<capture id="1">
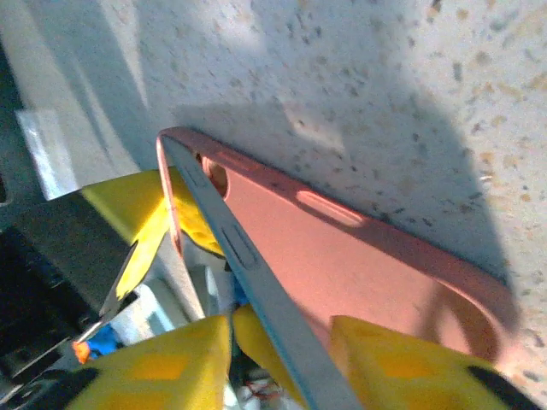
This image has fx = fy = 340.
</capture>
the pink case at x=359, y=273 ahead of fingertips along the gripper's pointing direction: 0.4 inches.
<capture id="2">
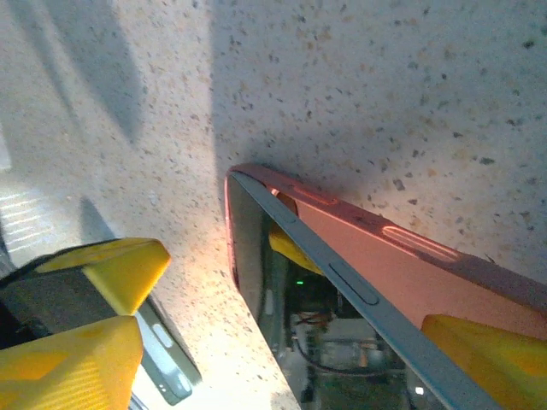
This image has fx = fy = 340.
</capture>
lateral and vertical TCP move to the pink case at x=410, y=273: 1.5 inches right and 0.5 inches up.
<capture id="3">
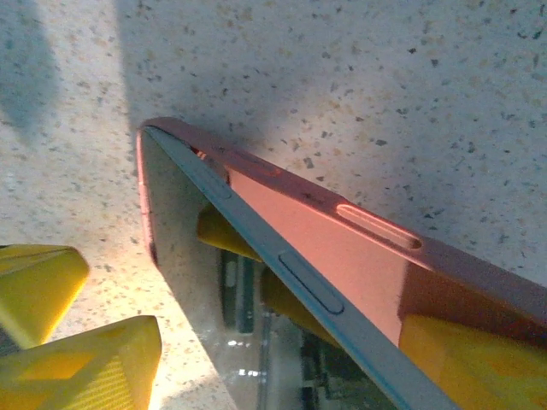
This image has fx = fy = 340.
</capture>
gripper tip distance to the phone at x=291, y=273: 1.2 inches.
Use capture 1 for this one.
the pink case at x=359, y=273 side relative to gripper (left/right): Right.
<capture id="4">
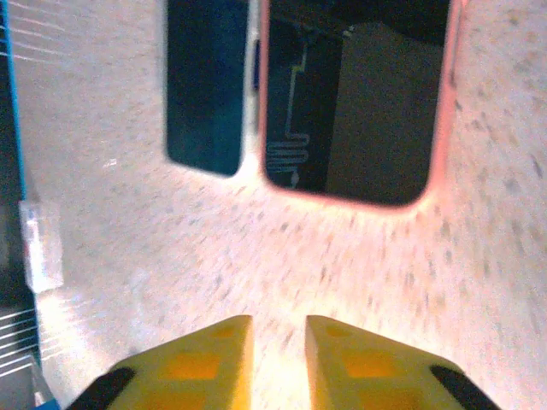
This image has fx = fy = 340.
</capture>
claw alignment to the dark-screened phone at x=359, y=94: 1.1 inches right and 2.2 inches up.
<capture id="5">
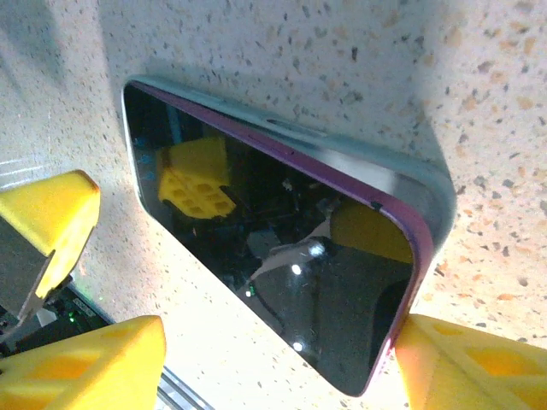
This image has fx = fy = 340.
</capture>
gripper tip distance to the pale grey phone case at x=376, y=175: 2.0 inches.
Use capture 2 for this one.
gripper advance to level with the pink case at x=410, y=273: 0.4 inches.
